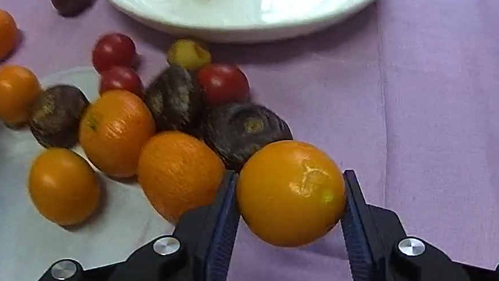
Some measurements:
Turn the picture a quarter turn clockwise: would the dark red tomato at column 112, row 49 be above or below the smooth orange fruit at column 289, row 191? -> above
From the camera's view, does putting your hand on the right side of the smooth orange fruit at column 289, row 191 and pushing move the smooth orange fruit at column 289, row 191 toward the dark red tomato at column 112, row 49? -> yes
